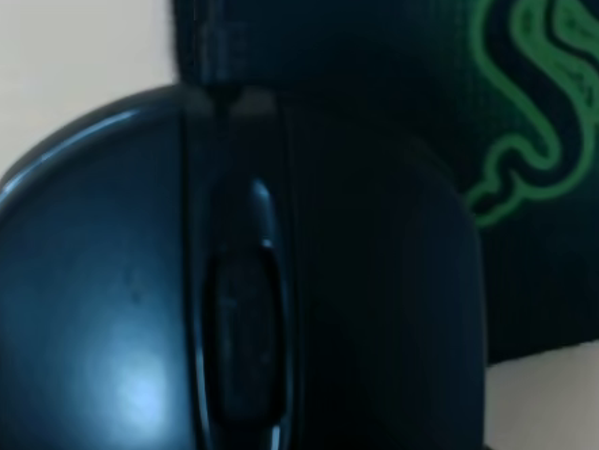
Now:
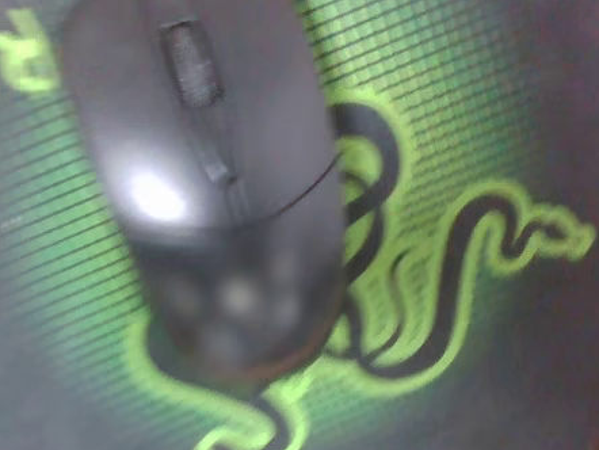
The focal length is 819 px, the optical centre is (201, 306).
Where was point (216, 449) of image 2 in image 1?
[502, 157]
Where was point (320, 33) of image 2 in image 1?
out of view
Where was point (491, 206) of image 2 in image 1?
out of view
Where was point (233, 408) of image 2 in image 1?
[537, 115]
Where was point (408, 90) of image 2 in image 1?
out of view
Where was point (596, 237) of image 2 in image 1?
out of view
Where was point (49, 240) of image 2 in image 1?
out of view
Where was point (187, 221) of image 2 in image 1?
out of view
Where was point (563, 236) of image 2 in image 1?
out of view
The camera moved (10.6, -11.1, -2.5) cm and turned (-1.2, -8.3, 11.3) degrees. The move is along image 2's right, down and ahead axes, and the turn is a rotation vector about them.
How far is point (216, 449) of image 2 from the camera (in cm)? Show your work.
Same point in image 1: (502, 157)
Lens distortion: small
Without the rotation = (502, 157) rotated by (1.2, 8.3, -11.3) degrees = (606, 57)
Parallax in y = 57 - 449 = -392 px
Pixels from centre = 57 - 306 = -249 px
Depth = (focal length × move down - pixels from centre × move ahead) / parallax = (819 × (-11.1) - (-249) × (-2.5)) / (-392) = (-9090.9 - 622.5) / (-392) = -9713.4 / (-392) = 24.8 cm
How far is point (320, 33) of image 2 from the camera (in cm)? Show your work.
Same point in image 1: out of view, so can't triangulate
Depth ≈ 21.0 cm
